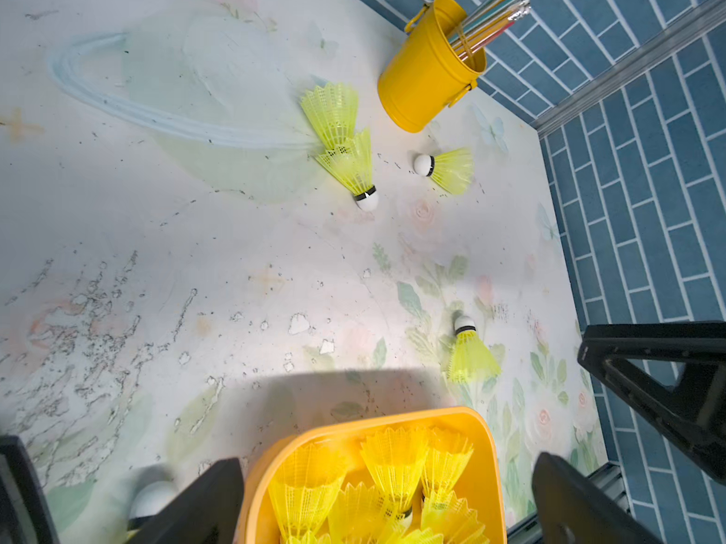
[request] Would shifting the partly hidden shuttlecock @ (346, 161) to the right be the way to align it with the stationary gripper?
(a) Yes (b) No
[reply] (a)
[request] Are my jaws positioned on the right of the yellow cup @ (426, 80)?
(a) Yes (b) No
[reply] (b)
[request] To avoid the partly hidden shuttlecock, does the gripper need to move down or up in the image?
(a) down (b) up
[reply] (a)
